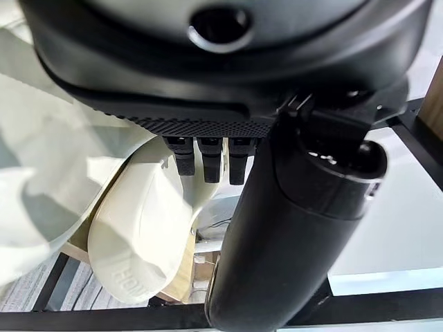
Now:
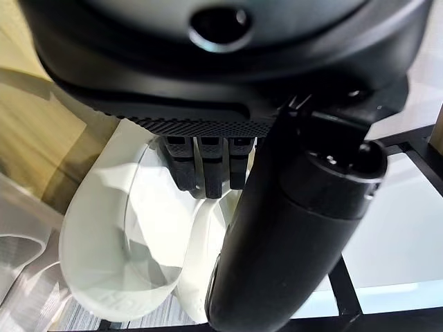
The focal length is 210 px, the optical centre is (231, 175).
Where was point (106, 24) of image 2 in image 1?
on the gripper
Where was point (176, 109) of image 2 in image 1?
on the gripper
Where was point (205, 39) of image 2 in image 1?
on the gripper
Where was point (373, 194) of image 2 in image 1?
on the gripper
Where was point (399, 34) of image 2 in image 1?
on the gripper
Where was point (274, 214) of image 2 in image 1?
on the gripper
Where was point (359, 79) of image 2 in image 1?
on the gripper
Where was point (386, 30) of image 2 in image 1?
on the gripper
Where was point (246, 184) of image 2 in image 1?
on the gripper
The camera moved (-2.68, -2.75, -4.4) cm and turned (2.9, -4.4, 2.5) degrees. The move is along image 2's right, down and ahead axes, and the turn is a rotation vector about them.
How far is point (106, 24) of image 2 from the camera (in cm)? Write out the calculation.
Match in image 1: it moves with the camera, so can't triangulate
Depth ≈ 4.5 cm
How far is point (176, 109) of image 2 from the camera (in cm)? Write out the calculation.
Match in image 1: it moves with the camera, so can't triangulate
Depth ≈ 6.4 cm
